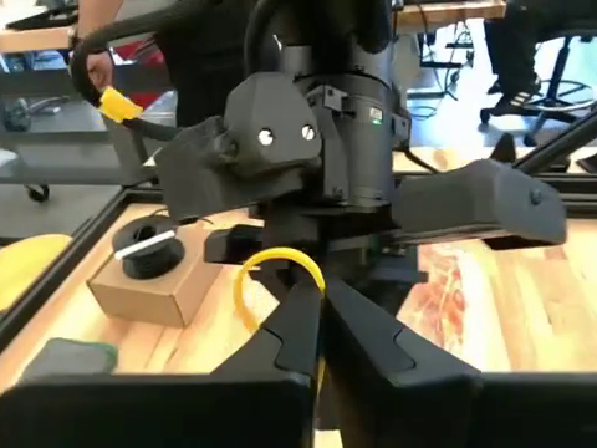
**how far point x=296, y=30 from point x=416, y=258
In millimetres, please.**
about 108 millimeters

**how far point x=23, y=28 from point x=42, y=168
In millimetres, please.**
about 918 millimeters

**how far point x=62, y=146 from point x=551, y=214
In millimetres, please.**
about 2191 millimeters

**Point x=551, y=214 or point x=296, y=30, farther from camera?**
point x=296, y=30

**Say whether point x=587, y=85 sits closer to the lens than point x=42, y=168 does.**
nope

